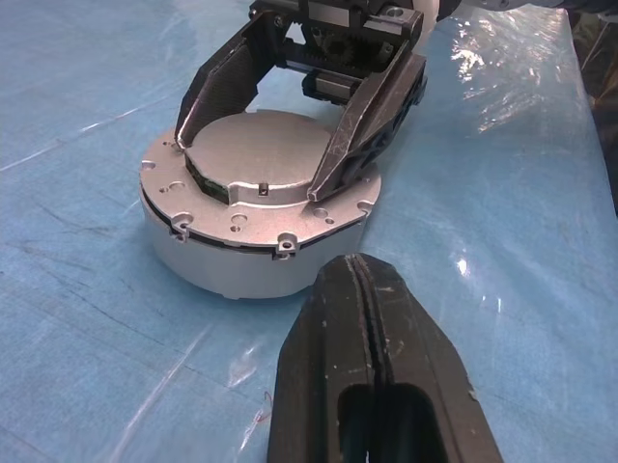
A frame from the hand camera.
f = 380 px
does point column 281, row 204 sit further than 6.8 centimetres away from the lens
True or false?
true

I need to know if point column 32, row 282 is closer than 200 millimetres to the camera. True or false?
true

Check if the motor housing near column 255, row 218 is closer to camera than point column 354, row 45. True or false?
true

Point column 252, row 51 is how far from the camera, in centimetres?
16.5 centimetres

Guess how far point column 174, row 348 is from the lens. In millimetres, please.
131 millimetres

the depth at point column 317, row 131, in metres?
0.153 metres

